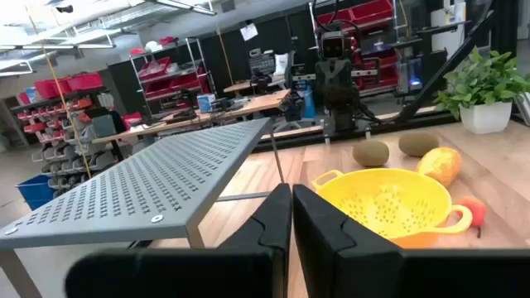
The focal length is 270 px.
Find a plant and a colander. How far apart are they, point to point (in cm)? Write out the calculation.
Plant: pixel (486, 83), depth ≈ 51.3 cm
Colander: pixel (392, 199), depth ≈ 33.9 cm
Difference across the image ≈ 32.7 cm
Depth difference = 51.3 − 33.9 = 17.4 cm
Straight-line distance = √(difference across the image² + depth difference²) = √(32.7² + 17.4²) = 37.0 cm
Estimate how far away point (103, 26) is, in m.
4.840
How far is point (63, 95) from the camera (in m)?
2.397
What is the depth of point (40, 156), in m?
2.761
